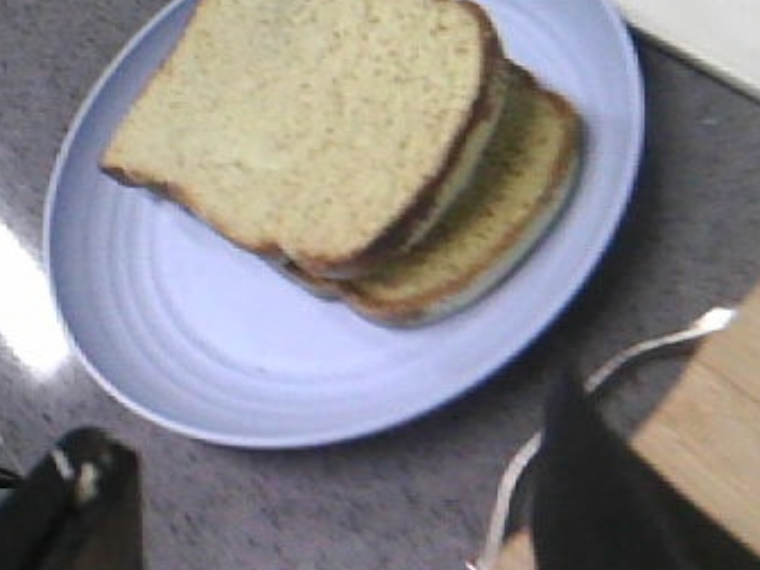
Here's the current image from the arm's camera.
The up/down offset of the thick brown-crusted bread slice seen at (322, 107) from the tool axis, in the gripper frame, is 0.032 metres down.
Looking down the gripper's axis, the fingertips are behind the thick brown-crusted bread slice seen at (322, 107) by 0.260 metres.
